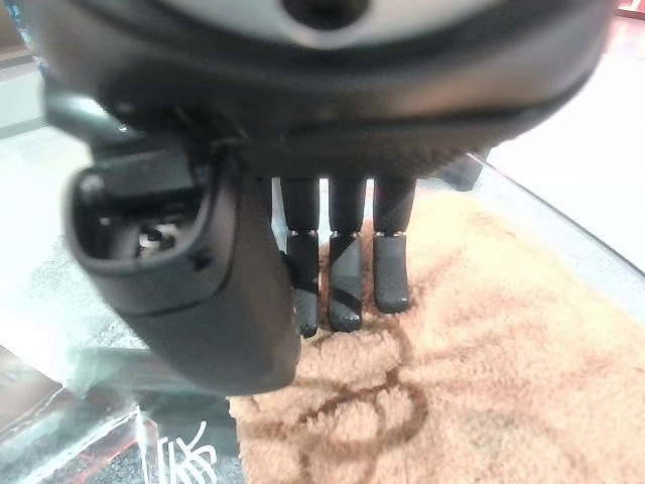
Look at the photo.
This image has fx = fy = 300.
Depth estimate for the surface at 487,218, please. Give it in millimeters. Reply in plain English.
The range from the camera to the surface at 487,218 is 184 mm.
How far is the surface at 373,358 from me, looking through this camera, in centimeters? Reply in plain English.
The surface at 373,358 is at a depth of 12 cm.
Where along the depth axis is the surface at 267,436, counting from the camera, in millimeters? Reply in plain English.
Looking through the camera, the surface at 267,436 is about 108 mm away.
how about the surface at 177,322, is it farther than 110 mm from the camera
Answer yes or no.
no
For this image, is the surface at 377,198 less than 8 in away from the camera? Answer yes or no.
yes
